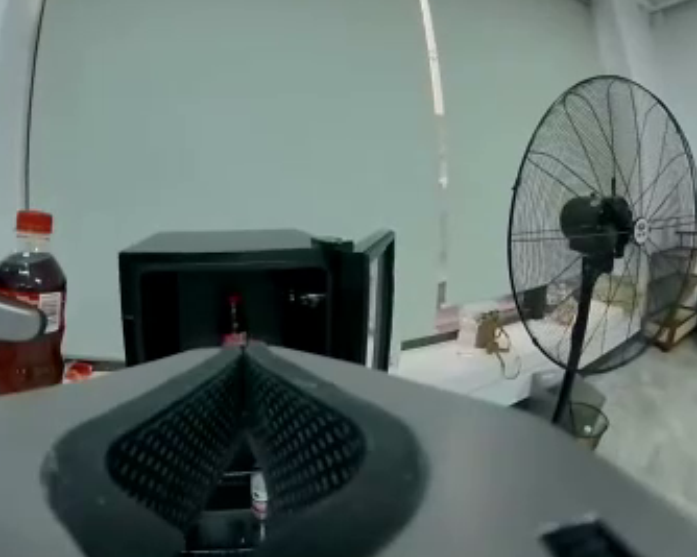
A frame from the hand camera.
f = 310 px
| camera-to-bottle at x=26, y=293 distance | 15.1 centimeters |
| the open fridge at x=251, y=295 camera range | 76.0 centimeters |
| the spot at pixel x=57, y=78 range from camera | 65.0 centimeters |
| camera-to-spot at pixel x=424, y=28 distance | 118.4 centimeters |
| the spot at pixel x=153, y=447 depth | 6.7 centimeters |
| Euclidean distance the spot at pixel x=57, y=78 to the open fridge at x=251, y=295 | 107.7 centimeters |
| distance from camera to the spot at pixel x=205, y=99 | 90.4 centimeters |
